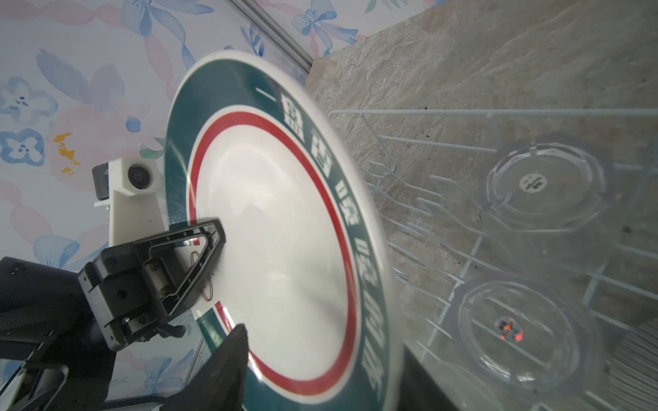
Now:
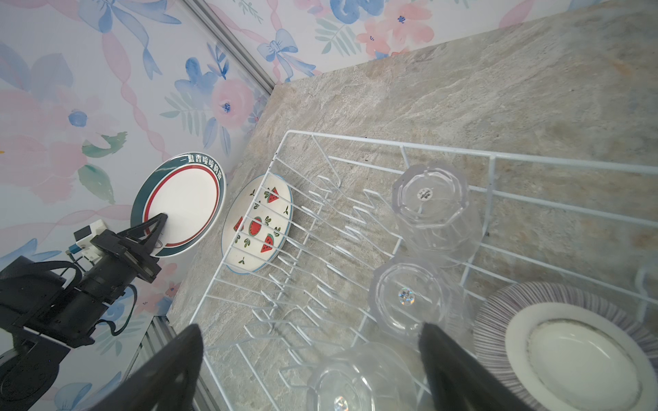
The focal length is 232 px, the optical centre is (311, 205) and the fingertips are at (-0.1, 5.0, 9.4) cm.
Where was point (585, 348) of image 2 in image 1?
out of view
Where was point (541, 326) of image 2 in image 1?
out of view
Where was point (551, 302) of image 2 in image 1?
out of view
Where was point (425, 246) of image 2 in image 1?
[528, 251]
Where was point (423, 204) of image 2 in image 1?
[532, 198]
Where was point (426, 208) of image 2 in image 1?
[537, 204]
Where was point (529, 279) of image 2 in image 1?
out of view
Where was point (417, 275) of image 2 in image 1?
[526, 300]
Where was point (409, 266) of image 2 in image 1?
[512, 287]
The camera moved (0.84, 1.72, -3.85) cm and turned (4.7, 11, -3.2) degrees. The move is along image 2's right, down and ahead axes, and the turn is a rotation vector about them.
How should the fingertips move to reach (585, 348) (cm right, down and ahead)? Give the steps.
In image 1: out of view, so can't triangulate
Depth ≈ 14.8 cm
Right of the camera ≈ 17.6 cm
Down from the camera ≈ 8.5 cm
From the fingertips = (right, down, depth) - fingertips = (17.6, 8.5, 14.8) - (-0.1, 5.0, 9.4) = (17.7, 3.5, 5.4) cm
Would closing now pinch that exact spot? no
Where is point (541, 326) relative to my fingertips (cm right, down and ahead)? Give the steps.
In image 1: out of view, so can't triangulate
Depth ≈ 16.4 cm
Right of the camera ≈ 16.4 cm
Down from the camera ≈ 8.1 cm
From the fingertips = (right, down, depth) - fingertips = (16.4, 8.1, 16.4) - (-0.1, 5.0, 9.4) = (16.5, 3.1, 7.0) cm
Would closing now pinch that exact spot? no
